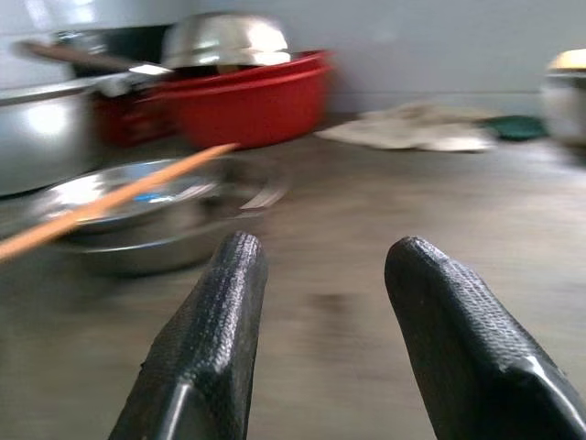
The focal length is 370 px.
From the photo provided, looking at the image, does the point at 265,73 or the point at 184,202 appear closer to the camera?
the point at 184,202

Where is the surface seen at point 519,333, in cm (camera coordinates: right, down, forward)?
(3.7, 1.9, 6.0)

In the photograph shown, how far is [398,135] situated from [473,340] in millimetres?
449

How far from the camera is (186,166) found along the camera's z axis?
0.301 meters

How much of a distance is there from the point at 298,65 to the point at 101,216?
34.6 centimetres

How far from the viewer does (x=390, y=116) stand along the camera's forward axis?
1.829 ft

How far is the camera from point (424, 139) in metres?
0.443

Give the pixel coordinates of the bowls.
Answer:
(138, 207)

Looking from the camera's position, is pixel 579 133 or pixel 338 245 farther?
pixel 579 133

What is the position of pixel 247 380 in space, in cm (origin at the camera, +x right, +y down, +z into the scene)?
(-0.8, 3.0, 6.8)

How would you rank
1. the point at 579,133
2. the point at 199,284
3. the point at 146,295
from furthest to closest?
the point at 579,133
the point at 146,295
the point at 199,284

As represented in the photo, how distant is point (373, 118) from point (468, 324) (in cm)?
53.9

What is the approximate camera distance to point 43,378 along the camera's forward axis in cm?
18.1

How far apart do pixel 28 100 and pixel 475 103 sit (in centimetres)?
56.3

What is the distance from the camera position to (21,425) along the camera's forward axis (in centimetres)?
15.8

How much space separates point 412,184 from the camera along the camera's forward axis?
334 mm

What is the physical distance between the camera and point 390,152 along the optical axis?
0.434m

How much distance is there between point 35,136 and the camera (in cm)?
44.1
